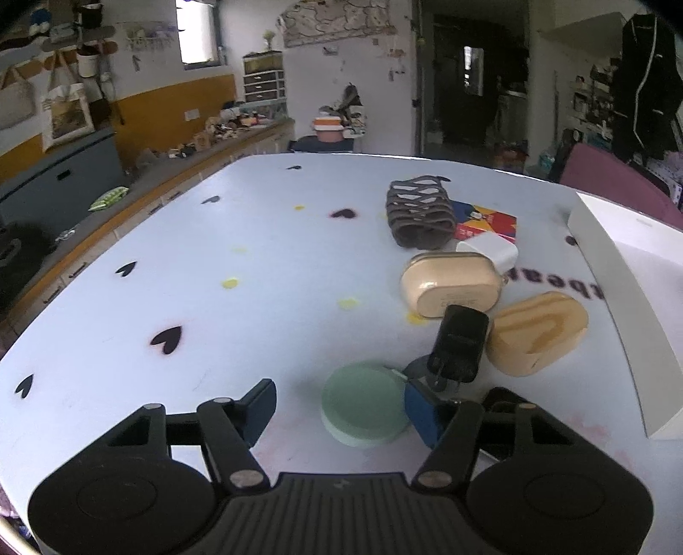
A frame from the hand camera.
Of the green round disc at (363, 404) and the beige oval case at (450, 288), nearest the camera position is the green round disc.
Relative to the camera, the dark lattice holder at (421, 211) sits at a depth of twenty-six centimetres.
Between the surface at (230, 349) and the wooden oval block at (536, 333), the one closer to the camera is the wooden oval block at (536, 333).
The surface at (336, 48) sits one hundred ninety-two centimetres from the camera.
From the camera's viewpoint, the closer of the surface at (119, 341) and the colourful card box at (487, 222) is the surface at (119, 341).
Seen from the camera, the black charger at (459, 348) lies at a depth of seventeen centimetres.
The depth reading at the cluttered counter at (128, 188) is one hundred twenty-eight centimetres.
